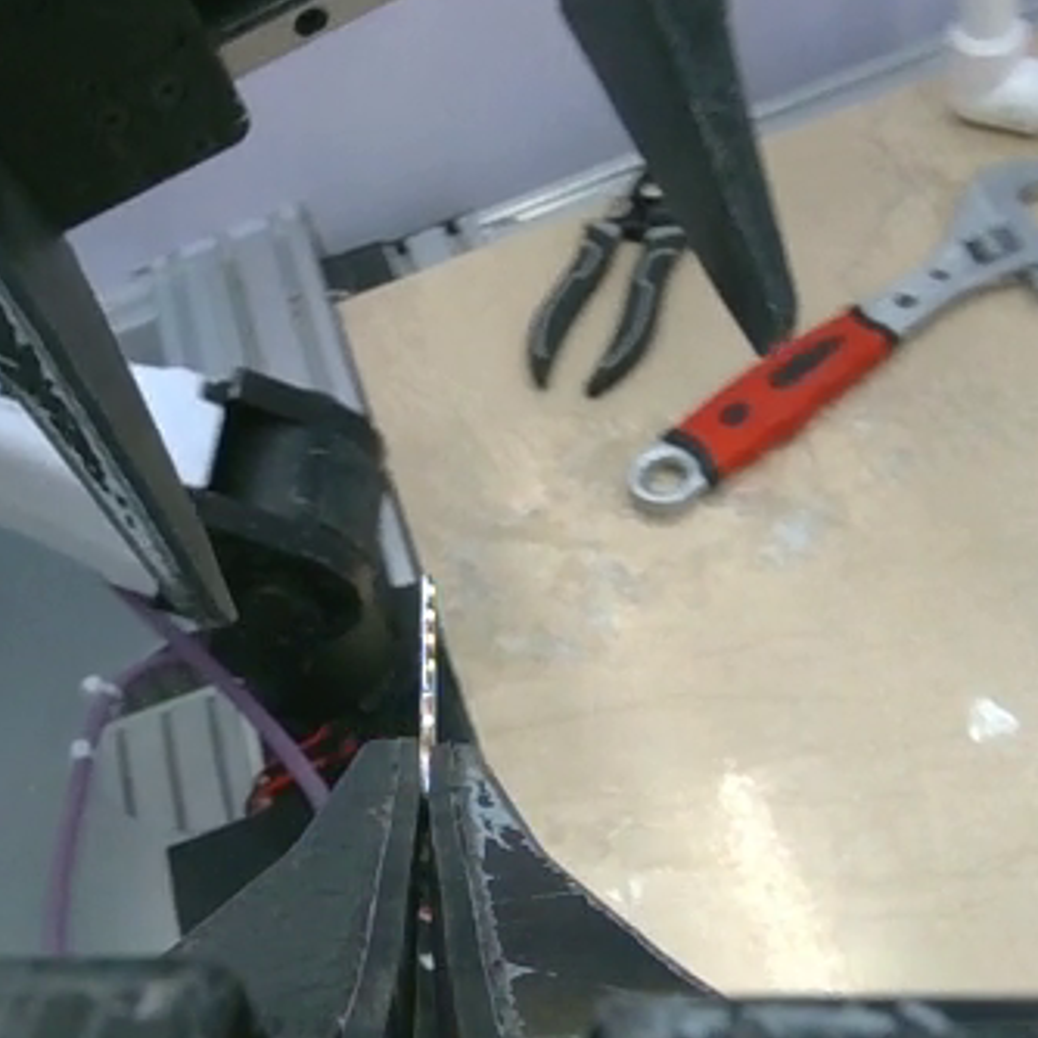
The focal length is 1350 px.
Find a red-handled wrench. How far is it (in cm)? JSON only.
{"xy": [999, 247], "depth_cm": 59.6}
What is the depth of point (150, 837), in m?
0.541
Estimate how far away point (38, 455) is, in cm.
40.3
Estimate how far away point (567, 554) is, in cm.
57.6
